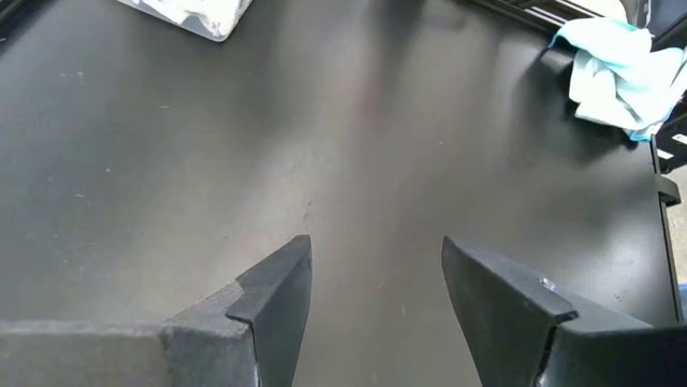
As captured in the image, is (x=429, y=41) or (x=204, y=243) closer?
(x=204, y=243)

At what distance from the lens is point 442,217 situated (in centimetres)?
34.7

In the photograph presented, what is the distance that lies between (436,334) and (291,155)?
0.687ft

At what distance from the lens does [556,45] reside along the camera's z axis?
19.72 inches

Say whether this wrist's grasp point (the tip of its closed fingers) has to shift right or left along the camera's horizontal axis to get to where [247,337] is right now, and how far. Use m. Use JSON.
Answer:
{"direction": "left", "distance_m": 0.026}

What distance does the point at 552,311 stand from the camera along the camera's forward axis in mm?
61

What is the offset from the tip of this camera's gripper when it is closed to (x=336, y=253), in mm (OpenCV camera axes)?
(-19, 30, 199)

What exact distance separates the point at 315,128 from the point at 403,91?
0.12 meters

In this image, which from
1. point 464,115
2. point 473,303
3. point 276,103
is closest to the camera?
point 473,303

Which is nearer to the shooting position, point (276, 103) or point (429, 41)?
point (276, 103)

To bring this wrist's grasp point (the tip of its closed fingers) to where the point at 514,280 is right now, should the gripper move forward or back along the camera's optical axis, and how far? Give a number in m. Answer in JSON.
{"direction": "back", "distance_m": 0.036}

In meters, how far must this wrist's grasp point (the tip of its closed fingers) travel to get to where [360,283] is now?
0.20

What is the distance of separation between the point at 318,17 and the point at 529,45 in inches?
11.85

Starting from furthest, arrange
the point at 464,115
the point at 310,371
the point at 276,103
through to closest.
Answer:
the point at 464,115 > the point at 276,103 > the point at 310,371

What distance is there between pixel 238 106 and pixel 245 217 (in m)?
0.12

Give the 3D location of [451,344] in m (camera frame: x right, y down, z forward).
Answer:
(0.091, 0.127, 0.300)

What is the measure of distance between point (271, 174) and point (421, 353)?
205 millimetres

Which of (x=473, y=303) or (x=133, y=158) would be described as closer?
(x=473, y=303)

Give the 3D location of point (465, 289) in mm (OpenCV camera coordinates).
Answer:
(31, 24, 90)

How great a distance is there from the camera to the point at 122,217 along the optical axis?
28.0 cm

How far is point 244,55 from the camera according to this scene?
0.37 metres

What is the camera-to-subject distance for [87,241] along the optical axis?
0.27 metres

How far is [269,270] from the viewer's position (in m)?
0.08

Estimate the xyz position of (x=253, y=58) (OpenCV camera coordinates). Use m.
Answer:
(-0.099, -0.149, 0.371)

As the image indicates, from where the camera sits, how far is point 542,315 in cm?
6.1

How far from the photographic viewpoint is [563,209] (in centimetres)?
38.6

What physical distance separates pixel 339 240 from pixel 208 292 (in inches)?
4.57
